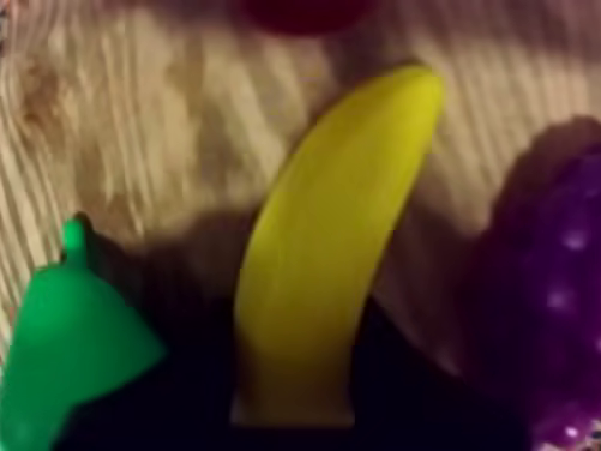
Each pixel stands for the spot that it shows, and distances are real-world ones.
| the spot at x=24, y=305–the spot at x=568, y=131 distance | 17 cm |
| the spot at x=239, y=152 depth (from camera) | 13 cm |
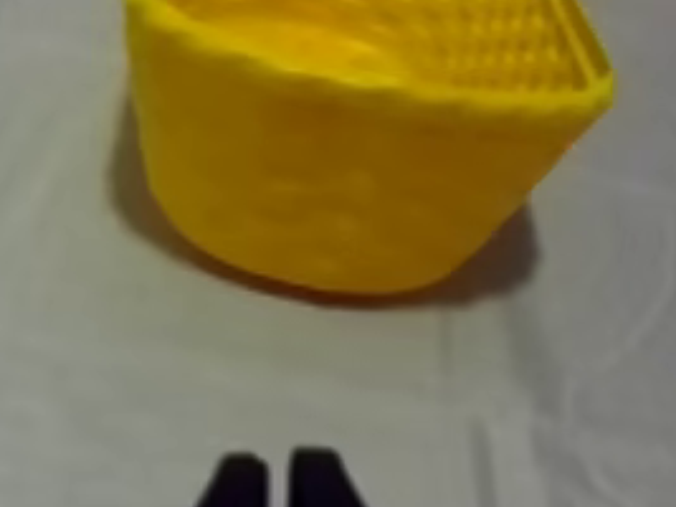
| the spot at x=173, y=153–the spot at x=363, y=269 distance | 8 cm |
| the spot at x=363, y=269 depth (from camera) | 36 cm |
